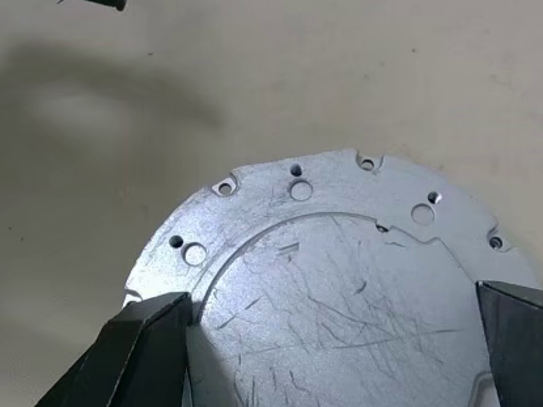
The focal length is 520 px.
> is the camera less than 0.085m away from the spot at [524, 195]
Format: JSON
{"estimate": false}
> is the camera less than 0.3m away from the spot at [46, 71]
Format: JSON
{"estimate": true}
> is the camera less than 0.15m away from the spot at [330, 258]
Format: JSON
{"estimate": true}
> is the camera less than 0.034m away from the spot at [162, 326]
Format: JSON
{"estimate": false}
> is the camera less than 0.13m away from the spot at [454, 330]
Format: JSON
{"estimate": true}
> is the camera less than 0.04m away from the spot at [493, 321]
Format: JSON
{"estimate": false}
